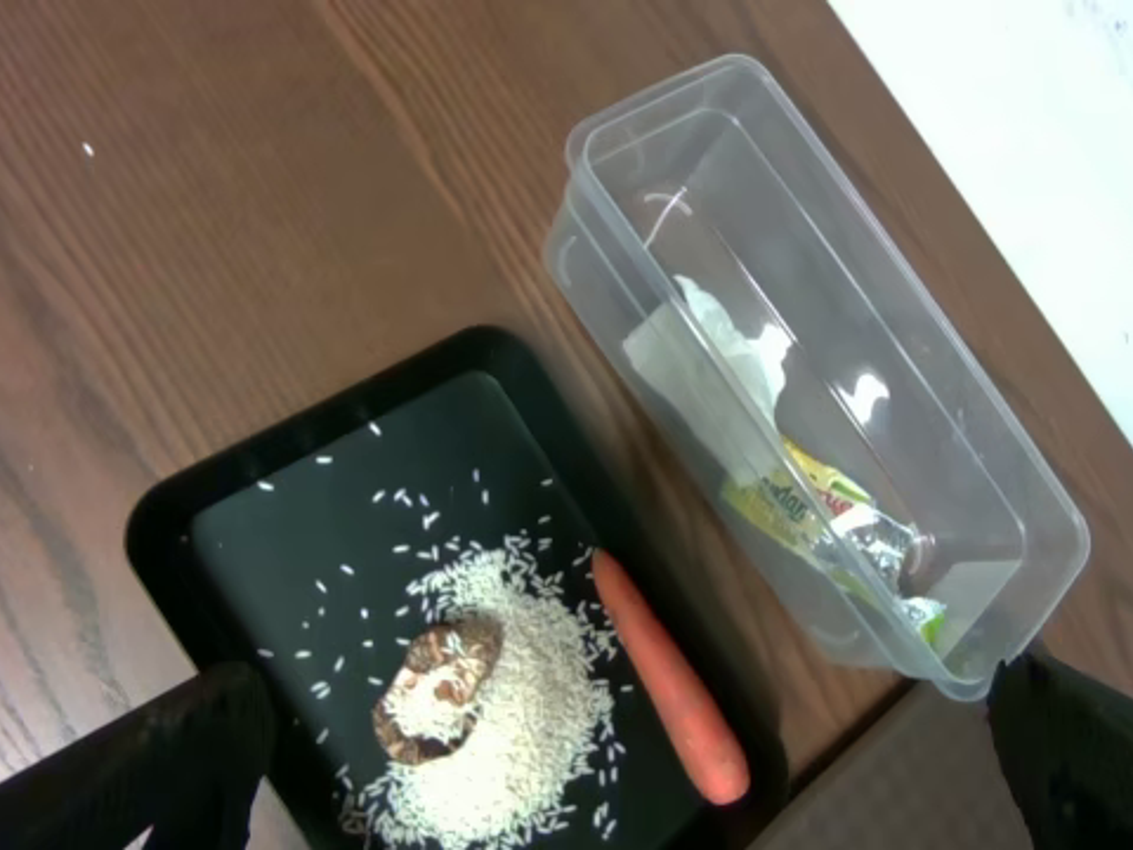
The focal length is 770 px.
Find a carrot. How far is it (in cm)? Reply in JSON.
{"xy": [709, 752], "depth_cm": 36.7}
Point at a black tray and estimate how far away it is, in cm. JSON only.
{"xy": [237, 544], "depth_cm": 34.0}
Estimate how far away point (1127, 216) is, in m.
0.502
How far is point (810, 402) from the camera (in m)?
0.472
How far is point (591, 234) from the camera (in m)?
0.361
